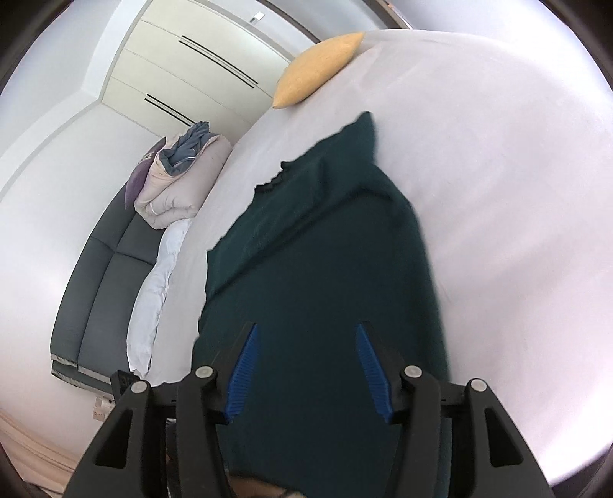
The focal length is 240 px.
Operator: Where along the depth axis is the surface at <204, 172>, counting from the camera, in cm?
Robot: 127.2
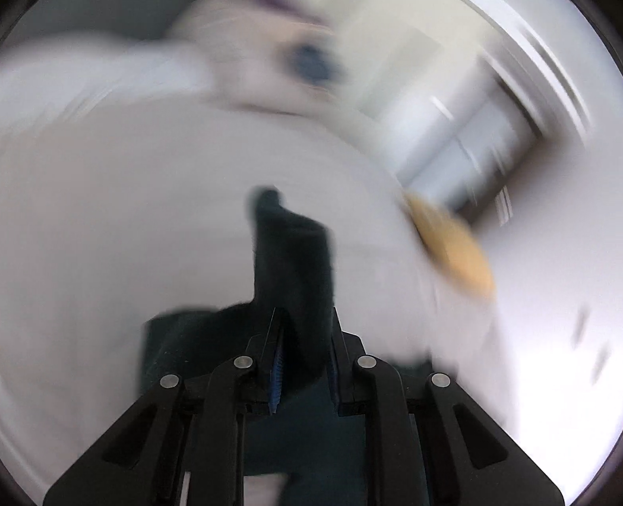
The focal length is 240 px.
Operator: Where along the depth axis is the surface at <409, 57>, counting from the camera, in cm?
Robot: 150.0
